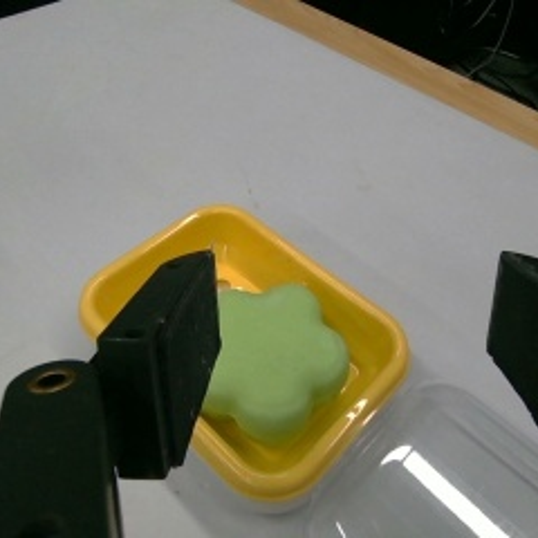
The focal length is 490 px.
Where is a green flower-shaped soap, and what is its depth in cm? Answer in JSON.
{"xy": [283, 364], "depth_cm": 18.3}
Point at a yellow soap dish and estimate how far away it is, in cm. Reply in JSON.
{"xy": [272, 474], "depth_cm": 16.7}
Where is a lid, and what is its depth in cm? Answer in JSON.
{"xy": [447, 476], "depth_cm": 20.2}
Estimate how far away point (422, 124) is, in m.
0.360
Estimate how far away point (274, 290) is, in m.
0.206
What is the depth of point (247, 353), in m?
0.185
